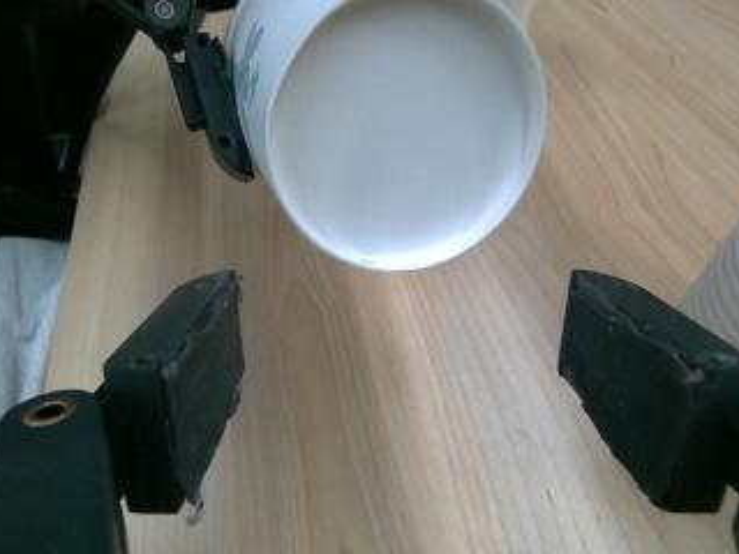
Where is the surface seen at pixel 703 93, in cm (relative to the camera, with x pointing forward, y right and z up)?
(32.7, 21.6, 11.9)

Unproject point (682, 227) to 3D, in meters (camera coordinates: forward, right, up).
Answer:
(0.263, 0.163, 0.026)

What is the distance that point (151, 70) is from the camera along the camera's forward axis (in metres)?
0.39

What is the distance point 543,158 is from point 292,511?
0.778 feet

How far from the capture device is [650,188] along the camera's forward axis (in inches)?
11.08

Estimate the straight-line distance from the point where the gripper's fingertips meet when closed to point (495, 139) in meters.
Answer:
0.04

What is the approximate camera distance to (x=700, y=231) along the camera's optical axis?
26.1 cm

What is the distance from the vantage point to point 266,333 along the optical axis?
244 millimetres

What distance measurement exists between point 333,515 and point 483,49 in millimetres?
170

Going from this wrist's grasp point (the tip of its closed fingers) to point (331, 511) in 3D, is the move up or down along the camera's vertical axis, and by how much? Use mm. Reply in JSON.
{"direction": "down", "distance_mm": 83}

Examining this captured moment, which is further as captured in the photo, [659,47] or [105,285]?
[659,47]

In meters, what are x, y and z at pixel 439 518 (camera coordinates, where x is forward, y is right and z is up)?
(0.190, 0.027, -0.092)

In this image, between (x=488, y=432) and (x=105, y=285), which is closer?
(x=488, y=432)

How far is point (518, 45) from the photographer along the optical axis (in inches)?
4.10

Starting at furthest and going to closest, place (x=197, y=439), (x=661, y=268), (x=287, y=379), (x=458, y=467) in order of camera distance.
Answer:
(x=661, y=268), (x=287, y=379), (x=458, y=467), (x=197, y=439)

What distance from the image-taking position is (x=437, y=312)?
0.24m

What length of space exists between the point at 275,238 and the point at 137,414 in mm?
220

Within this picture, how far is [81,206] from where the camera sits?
1.010 ft

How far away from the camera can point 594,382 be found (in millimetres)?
85

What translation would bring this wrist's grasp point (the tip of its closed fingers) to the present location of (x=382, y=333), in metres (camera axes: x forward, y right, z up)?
(0.127, -0.001, -0.018)

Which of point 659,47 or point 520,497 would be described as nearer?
point 520,497

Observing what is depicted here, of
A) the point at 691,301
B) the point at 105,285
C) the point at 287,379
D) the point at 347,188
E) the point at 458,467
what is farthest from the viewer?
the point at 105,285

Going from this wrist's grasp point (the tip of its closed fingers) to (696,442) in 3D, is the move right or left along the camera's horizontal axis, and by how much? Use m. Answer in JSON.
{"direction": "right", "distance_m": 0.036}

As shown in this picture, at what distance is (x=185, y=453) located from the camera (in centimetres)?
6.9

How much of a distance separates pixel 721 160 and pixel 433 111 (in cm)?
26.2

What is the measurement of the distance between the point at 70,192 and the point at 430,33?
311 millimetres

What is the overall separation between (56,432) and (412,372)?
17.8cm
